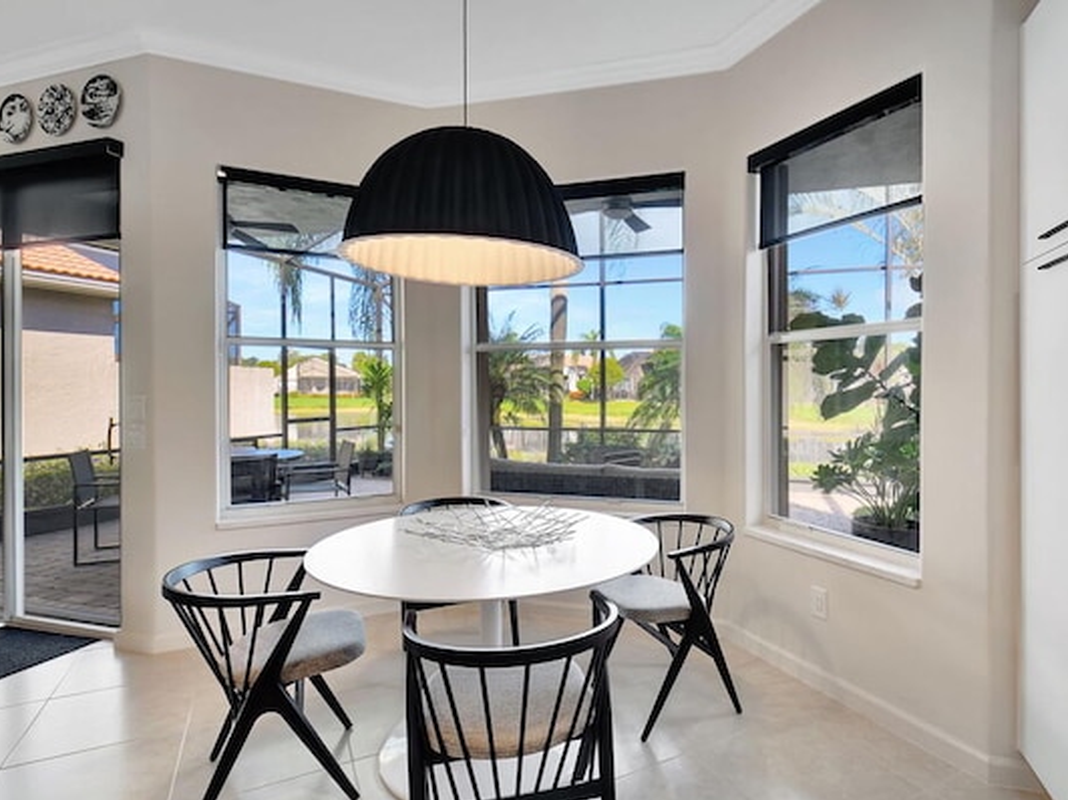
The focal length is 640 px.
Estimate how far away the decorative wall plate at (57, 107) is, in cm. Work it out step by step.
Edge pixels: (56, 84), (56, 136)
Real span ≈ 27.1 cm
Apparent span = 136 - 84 = 52 px
Depth = focal length × real span / apparent span = 640 × 27.1 / 52 = 333.5 cm
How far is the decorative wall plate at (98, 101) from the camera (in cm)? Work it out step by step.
Edge pixels: (100, 73), (100, 129)
Real span ≈ 27.9 cm
Apparent span = 129 - 73 = 56 px
Depth = focal length × real span / apparent span = 640 × 27.9 / 56 = 318.9 cm
